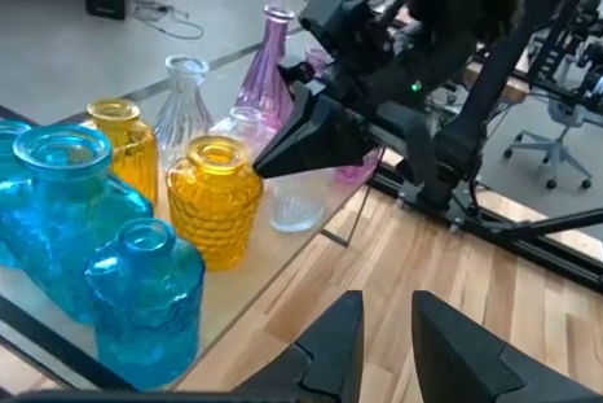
**To reach the big teal vase seen at (62, 209) starting at the ribbed pink vase seen at (264, 96), which would be the wrong way to move in the image, right or left?**
right

**In this photo, which edge of the big teal vase seen at (62, 209) faces toward the yellow vase seen at (215, 185): right or left?**
right

**Does `assert z(the ribbed pink vase seen at (264, 96)) <= z(the big teal vase seen at (62, 209))` pass, with z the distance along the camera's optical axis?**
no

**Is the gripper's left side, from the camera's view, the side facing the ribbed pink vase seen at (264, 96)?**
yes

**Which of the ribbed pink vase seen at (264, 96) or the big teal vase seen at (62, 209) sits with a smaller gap to the image's lower border?**
the big teal vase

**Is it true that the yellow vase seen at (215, 185) is closer to the camera than the ribbed pink vase seen at (264, 96)?**
yes

